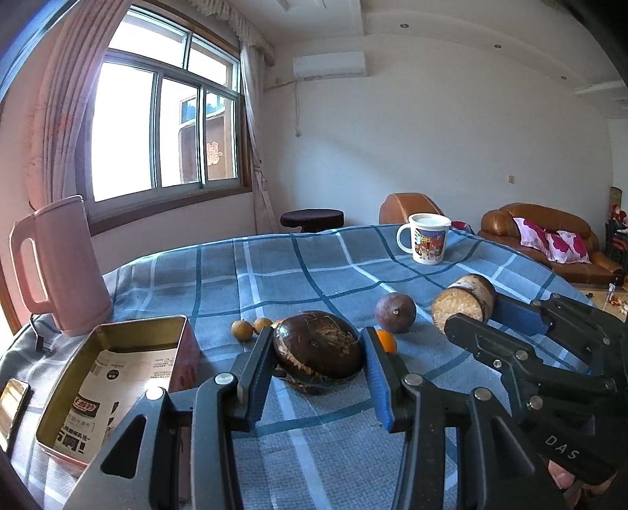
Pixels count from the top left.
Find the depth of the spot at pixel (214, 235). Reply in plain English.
It's about 1.82 meters away.
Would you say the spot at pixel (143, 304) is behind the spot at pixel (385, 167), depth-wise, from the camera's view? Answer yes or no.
No
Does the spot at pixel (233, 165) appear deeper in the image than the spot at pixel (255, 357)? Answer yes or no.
Yes
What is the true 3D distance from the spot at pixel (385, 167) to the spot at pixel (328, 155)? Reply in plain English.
They're about 0.62 meters apart.
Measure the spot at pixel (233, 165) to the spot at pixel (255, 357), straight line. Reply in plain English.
approx 2.48 meters
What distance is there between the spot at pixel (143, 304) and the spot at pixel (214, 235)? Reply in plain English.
Looks like 1.61 meters.
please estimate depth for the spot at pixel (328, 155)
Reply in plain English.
Roughly 2.39 meters.
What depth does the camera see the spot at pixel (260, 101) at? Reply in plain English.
Roughly 2.04 meters from the viewpoint.
